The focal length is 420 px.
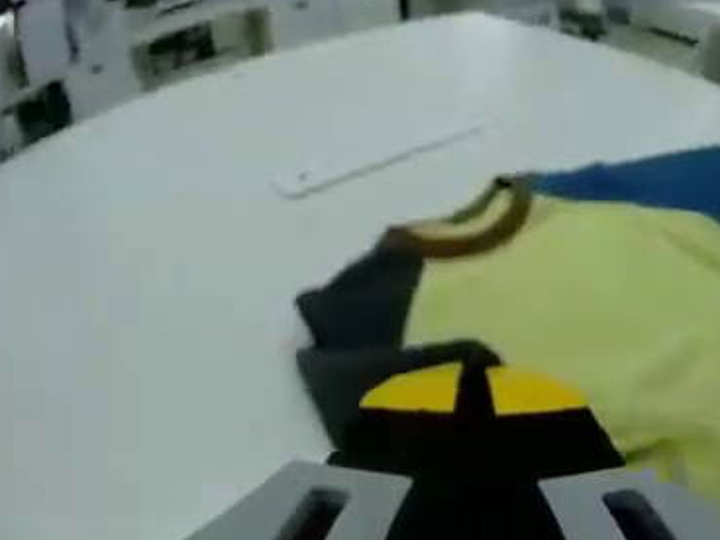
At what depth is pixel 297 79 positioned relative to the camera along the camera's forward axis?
2.195 ft

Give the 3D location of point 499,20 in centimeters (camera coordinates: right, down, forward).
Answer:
(33.5, -63.8, 88.9)

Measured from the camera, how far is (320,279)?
1.019 ft

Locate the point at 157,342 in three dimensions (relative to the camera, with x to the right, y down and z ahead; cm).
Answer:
(-15.4, 5.9, 28.6)

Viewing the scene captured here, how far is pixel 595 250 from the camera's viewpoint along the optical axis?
27.7cm

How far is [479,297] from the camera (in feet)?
0.89

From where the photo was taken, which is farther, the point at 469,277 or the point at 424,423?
the point at 469,277

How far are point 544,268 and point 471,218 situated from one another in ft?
0.25

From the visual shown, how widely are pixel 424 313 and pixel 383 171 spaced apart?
0.616 feet

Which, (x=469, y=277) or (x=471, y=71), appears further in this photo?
(x=471, y=71)

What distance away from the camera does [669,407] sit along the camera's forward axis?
17.9 cm

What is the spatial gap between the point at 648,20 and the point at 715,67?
2.30m

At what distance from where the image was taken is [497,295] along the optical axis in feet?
0.88

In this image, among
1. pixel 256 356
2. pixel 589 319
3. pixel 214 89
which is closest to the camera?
pixel 589 319

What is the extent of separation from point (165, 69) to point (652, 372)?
4.63 meters

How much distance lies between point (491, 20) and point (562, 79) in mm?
495

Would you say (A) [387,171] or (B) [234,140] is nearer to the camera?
(A) [387,171]

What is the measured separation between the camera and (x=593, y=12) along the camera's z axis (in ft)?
8.45

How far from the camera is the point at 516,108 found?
0.48m

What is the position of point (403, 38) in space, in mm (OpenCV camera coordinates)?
(76, -502, 812)

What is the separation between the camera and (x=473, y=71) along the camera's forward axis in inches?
23.59

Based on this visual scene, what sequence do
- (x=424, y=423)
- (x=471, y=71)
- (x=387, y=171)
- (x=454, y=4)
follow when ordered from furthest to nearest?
(x=454, y=4) > (x=471, y=71) > (x=387, y=171) > (x=424, y=423)

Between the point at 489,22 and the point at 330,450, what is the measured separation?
40.04 inches
